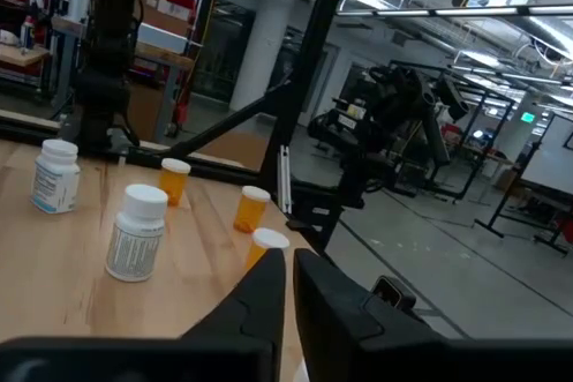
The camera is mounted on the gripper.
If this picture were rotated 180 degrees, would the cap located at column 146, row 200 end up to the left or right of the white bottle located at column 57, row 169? left
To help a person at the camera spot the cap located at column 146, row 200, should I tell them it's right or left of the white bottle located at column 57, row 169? right
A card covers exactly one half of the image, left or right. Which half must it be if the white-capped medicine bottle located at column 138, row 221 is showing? right
